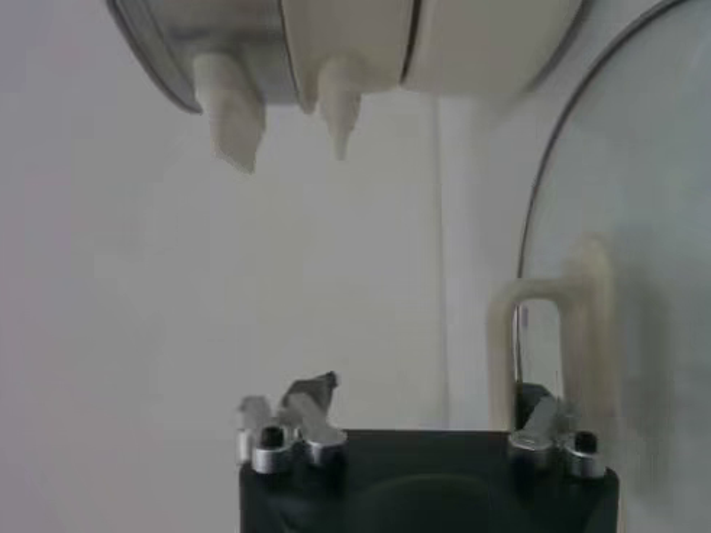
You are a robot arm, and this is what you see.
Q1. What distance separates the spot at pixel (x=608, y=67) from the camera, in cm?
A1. Approximately 21.1 cm

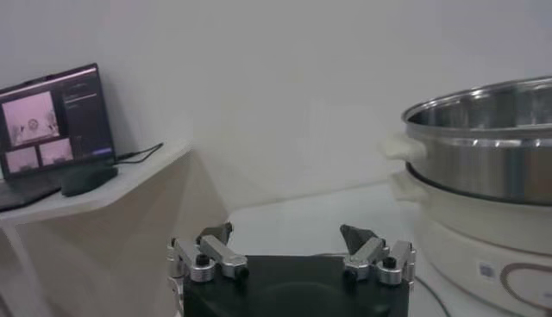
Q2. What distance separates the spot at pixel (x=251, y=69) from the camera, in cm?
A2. Approximately 68.8 cm

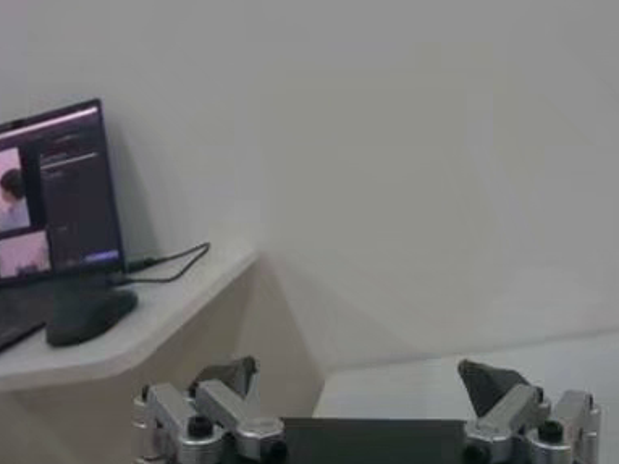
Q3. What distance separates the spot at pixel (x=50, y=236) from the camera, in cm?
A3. Approximately 79.9 cm

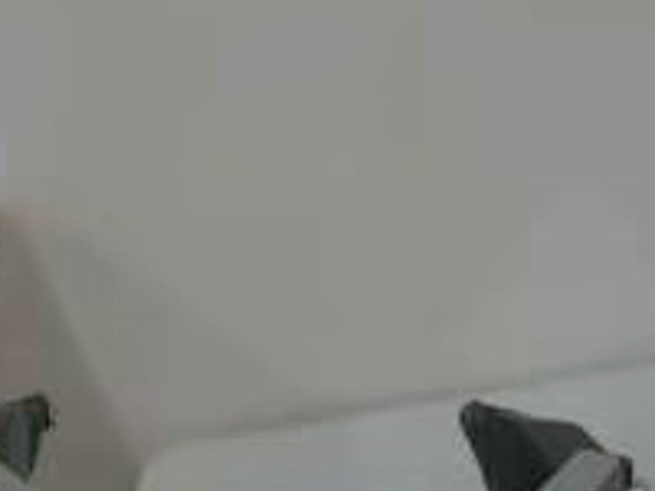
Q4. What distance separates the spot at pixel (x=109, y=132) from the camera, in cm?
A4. Approximately 72.0 cm

